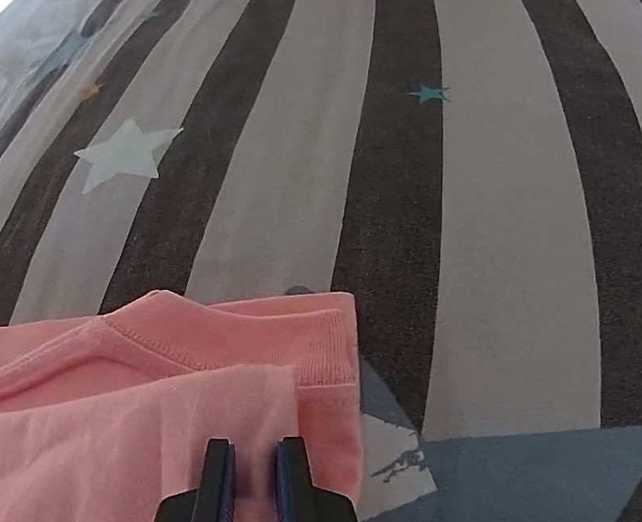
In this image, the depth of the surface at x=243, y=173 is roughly 231 mm.
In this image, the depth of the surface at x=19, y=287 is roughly 223 mm.
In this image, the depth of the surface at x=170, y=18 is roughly 370 mm.
